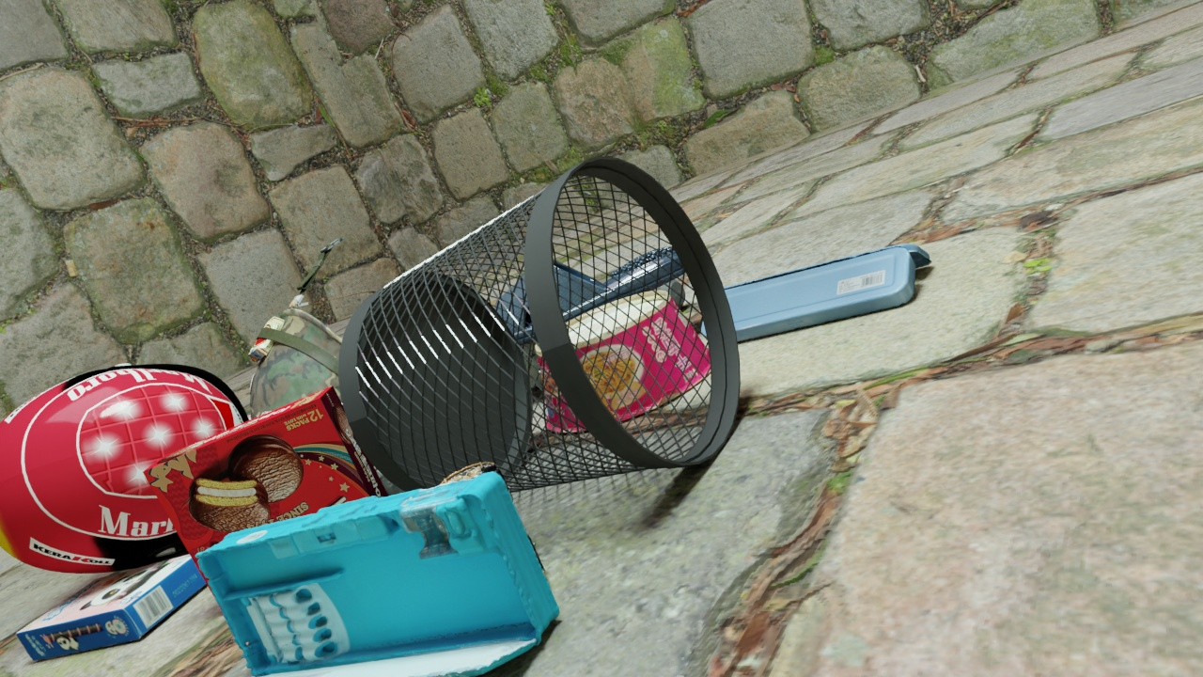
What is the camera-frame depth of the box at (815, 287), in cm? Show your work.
Edge pixels: (731, 310), (931, 261)
Physical size parallel to the image plane: about 19.8 cm
Apparent size = sqrt((931 - 731)^2 + (310 - 261)^2) = 206 px
Focal length: about 860 px
Depth = focal length * physical size / apparent size = 860 * 19.8 / 206 = 82.7 cm
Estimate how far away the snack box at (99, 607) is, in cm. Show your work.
Edge pixels: (17, 637), (205, 585)
Physical size parallel to the image plane: about 17.6 cm
Apparent size = sqrt((205 - 17)^2 + (637 - 585)^2) = 195 px
Depth = focal length * physical size / apparent size = 860 * 17.6 / 195 = 77.6 cm
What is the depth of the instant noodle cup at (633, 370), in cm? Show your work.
Edge pixels: (544, 415), (708, 345)
Physical size parallel to the image plane: about 16.9 cm
Apparent size = sqrt((708 - 544)^2 + (415 - 345)^2) = 178 px
Depth = focal length * physical size / apparent size = 860 * 16.9 / 178 = 81.7 cm
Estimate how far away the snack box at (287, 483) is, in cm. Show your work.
Edge pixels: (169, 518), (355, 439)
Physical size parallel to the image plane: about 16.2 cm
Apparent size = sqrt((355 - 169)^2 + (518 - 439)^2) = 202 px
Depth = focal length * physical size / apparent size = 860 * 16.2 / 202 = 69.0 cm
